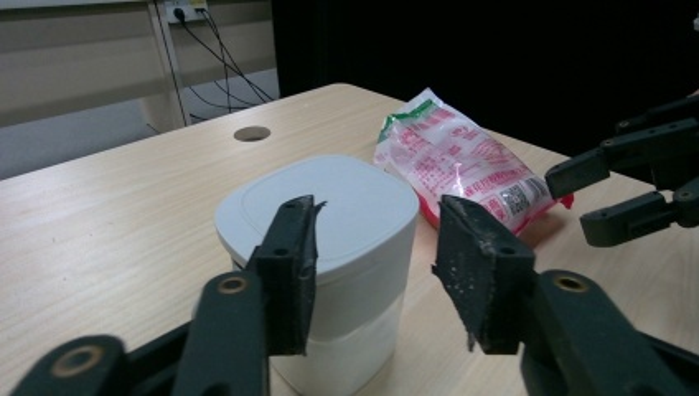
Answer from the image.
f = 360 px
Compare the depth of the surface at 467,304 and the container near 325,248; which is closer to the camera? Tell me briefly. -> Should be the surface at 467,304.
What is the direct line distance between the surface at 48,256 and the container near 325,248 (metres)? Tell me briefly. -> That's roughly 0.286 m.
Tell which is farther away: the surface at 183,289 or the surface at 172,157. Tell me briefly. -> Farther: the surface at 172,157
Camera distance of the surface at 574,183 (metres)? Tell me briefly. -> Maybe 0.255 m.
